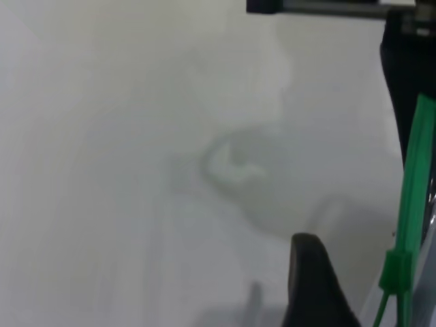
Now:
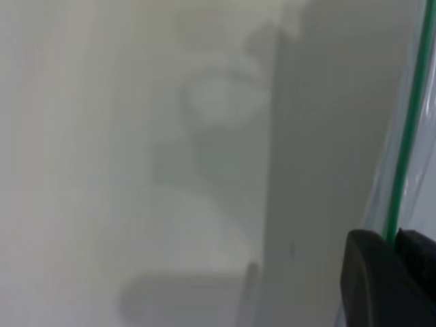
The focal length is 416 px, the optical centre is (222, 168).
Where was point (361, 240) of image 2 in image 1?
on the gripper
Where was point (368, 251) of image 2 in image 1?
on the gripper
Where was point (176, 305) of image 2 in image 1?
out of view
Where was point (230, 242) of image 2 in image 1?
out of view
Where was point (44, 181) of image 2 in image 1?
out of view
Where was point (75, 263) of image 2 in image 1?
out of view
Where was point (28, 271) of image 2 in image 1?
out of view
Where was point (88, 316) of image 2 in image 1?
out of view
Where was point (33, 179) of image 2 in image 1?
out of view
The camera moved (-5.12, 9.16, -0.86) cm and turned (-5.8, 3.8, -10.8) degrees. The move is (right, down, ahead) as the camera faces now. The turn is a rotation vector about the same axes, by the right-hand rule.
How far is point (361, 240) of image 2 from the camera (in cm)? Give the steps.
Same point in image 1: it moves with the camera, so can't triangulate
Estimated depth: about 11.9 cm
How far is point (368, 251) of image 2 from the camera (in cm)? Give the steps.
Same point in image 1: it moves with the camera, so can't triangulate
Estimated depth: about 11.2 cm
